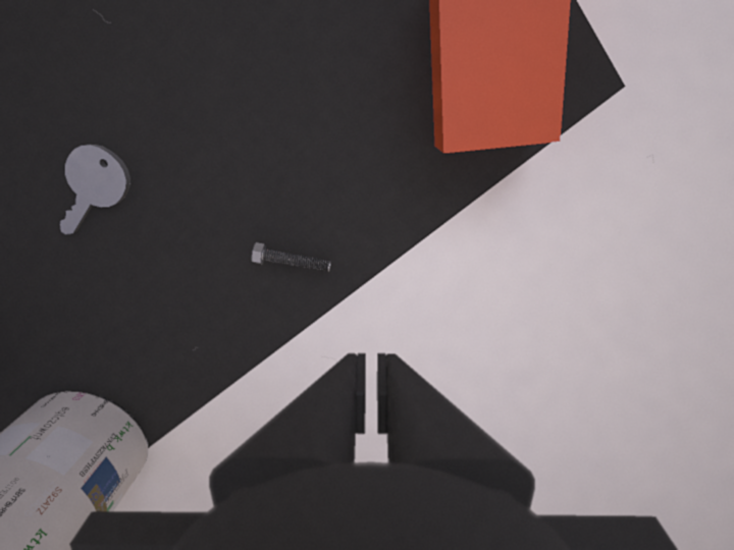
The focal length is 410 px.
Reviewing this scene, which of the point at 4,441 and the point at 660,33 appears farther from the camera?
the point at 4,441

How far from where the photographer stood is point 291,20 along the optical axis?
16.7 centimetres

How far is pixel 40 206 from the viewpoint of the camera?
0.202m

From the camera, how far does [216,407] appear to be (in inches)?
9.69

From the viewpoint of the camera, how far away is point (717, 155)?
0.592 feet

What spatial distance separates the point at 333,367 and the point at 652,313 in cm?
19.3

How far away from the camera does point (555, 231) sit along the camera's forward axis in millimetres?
196

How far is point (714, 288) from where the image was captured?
204 mm

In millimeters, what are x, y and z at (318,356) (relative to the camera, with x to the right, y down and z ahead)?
(-27, 46, 229)

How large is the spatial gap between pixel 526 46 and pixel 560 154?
5.8 centimetres

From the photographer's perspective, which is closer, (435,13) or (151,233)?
(435,13)

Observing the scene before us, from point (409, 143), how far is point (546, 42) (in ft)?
0.211

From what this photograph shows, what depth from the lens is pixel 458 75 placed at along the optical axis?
0.146m

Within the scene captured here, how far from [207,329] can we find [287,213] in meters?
0.082

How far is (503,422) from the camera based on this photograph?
0.791ft

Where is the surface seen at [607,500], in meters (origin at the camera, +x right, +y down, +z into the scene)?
(0.154, 0.145, 0.262)
